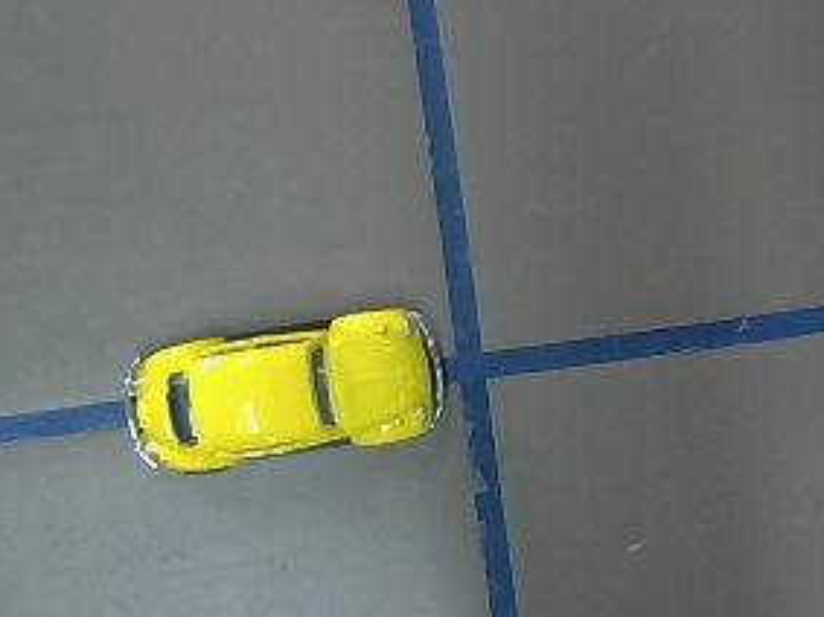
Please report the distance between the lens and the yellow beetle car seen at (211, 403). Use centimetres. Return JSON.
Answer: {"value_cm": 46.2}
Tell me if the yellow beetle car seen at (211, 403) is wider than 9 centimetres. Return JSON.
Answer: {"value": false}
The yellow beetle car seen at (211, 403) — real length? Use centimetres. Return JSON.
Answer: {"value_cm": 11.3}
